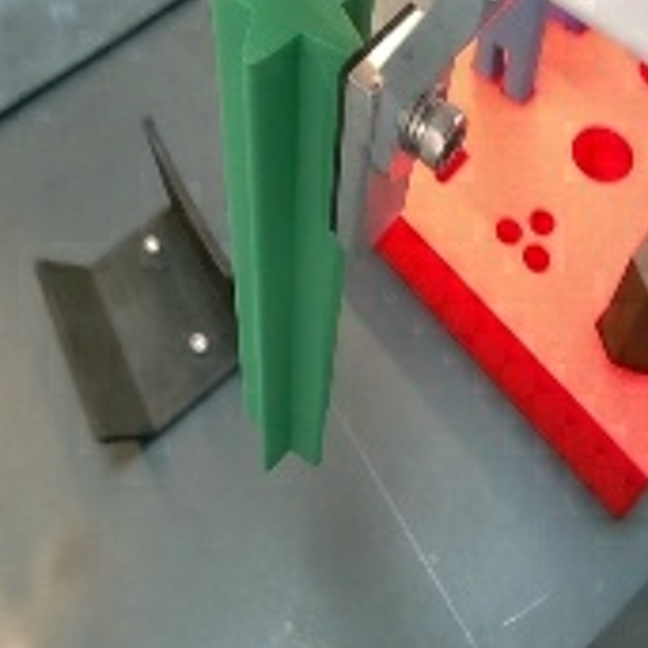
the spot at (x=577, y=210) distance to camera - 35.7 cm.
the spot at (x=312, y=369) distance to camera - 18.9 cm.
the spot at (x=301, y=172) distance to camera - 13.7 cm.
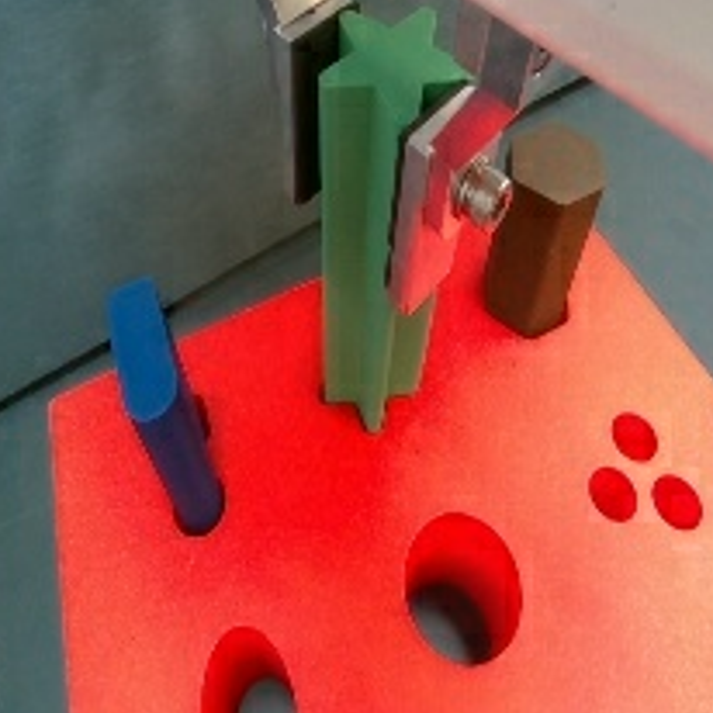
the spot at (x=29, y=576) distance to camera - 22.3 cm.
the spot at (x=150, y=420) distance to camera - 14.1 cm.
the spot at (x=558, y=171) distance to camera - 18.0 cm.
